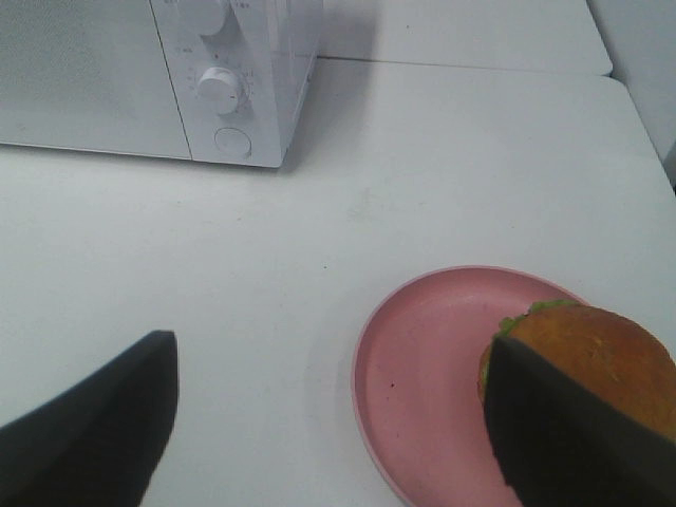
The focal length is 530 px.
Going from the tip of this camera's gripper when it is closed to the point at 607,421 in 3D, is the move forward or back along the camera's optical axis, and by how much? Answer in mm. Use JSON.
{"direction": "back", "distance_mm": 34}

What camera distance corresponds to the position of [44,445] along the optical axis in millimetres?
67

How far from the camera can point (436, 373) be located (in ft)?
1.285

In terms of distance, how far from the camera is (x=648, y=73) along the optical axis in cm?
60.4

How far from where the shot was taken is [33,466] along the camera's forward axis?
62mm

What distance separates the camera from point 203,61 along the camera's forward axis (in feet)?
1.478

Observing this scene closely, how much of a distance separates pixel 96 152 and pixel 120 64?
0.139 metres

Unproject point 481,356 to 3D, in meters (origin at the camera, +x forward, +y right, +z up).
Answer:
(0.395, 0.107, -0.092)

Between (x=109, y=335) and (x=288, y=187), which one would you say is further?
(x=288, y=187)

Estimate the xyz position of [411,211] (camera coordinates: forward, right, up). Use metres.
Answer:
(0.509, 0.071, 0.021)

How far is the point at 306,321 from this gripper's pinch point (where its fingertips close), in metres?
0.312

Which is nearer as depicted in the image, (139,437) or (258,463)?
(139,437)

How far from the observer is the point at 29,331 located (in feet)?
1.407

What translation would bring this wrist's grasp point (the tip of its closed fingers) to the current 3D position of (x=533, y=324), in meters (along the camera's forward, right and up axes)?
(0.203, 0.119, -0.024)

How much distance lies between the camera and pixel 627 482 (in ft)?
0.241

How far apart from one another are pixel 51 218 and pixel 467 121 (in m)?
0.445

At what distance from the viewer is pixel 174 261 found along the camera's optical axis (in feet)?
1.544

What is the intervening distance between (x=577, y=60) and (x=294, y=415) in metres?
0.578

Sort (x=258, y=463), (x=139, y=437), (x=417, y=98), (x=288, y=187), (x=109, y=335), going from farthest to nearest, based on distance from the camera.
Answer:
(x=417, y=98)
(x=288, y=187)
(x=109, y=335)
(x=258, y=463)
(x=139, y=437)

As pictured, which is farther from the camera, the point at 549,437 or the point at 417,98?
the point at 417,98

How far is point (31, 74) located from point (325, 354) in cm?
36.6

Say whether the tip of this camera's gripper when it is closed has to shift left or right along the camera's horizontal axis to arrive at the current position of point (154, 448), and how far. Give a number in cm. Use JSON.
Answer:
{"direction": "left", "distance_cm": 3.5}

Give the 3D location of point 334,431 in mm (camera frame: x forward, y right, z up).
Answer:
(369, -3, -138)

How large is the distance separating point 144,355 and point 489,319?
366mm

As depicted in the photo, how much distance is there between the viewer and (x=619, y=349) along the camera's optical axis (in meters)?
0.297

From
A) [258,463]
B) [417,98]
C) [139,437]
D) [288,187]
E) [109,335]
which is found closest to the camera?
[139,437]

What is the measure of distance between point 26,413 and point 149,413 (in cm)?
35.9
